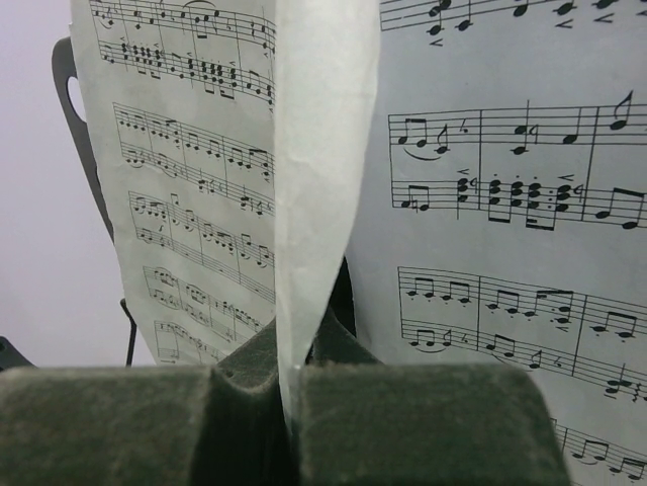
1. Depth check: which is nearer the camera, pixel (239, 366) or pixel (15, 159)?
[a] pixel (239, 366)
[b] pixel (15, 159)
a
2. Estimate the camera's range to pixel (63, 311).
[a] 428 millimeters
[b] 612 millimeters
b
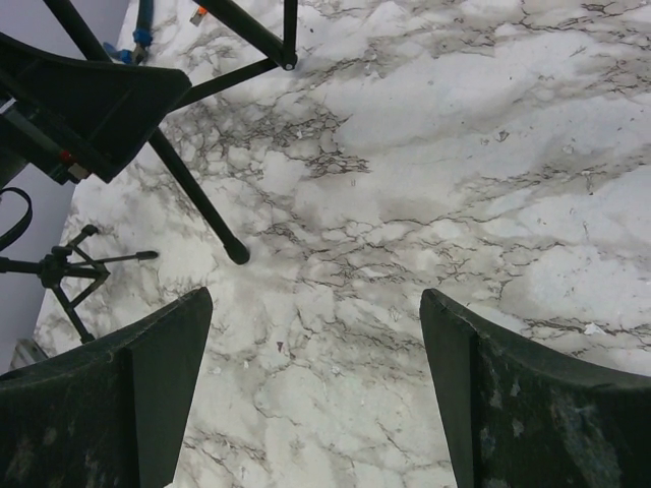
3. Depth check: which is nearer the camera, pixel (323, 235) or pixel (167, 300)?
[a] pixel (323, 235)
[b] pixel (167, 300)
a
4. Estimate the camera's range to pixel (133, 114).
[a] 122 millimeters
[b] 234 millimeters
b
